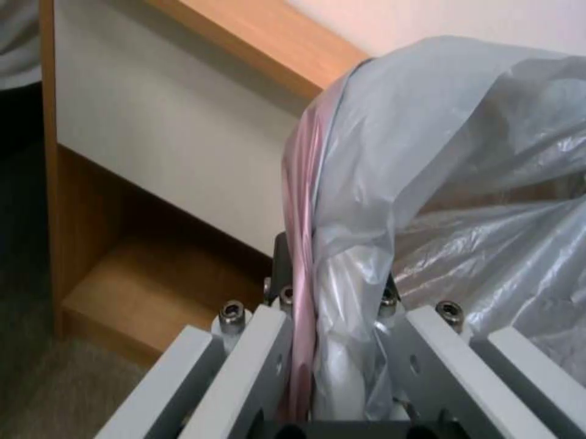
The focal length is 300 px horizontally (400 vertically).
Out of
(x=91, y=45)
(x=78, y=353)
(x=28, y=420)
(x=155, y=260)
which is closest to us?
(x=91, y=45)

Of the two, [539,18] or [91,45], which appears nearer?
[91,45]

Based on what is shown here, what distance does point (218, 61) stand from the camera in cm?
26.8

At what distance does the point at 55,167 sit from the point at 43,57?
100mm

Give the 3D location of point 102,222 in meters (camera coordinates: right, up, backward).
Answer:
(-0.309, -0.003, -0.480)

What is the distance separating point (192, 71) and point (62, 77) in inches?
5.76

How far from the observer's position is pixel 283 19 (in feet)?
1.285

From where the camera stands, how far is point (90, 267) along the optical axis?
1.609 feet

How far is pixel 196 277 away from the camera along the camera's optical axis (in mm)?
578

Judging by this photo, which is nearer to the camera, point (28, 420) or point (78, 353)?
point (28, 420)

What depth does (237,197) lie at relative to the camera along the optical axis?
1.092ft

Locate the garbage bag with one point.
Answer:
(452, 177)

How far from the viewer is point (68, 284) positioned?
450 millimetres

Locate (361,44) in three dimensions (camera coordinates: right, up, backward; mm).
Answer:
(124, 243, -546)

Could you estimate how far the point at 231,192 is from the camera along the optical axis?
0.331m

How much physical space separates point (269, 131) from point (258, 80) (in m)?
0.037

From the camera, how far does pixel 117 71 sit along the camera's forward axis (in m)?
0.290

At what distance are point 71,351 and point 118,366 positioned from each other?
0.234 feet
